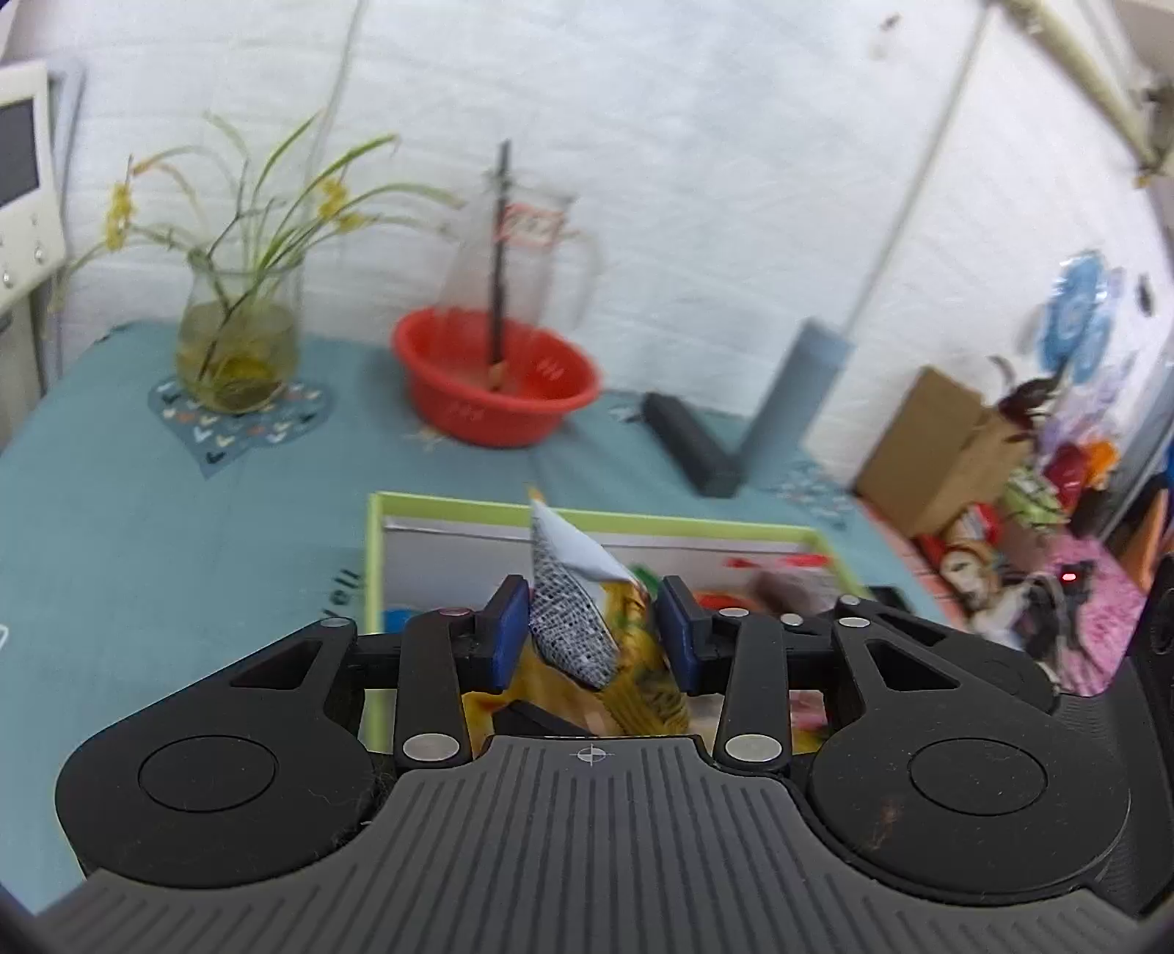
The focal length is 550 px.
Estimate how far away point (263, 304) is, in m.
0.349
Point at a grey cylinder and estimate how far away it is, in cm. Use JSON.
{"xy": [817, 359], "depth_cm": 50.0}
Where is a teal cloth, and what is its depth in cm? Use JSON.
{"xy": [144, 574], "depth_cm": 22.5}
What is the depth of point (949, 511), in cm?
78.0
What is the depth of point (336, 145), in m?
0.393
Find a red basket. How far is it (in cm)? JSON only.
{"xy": [446, 398], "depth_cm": 41.4}
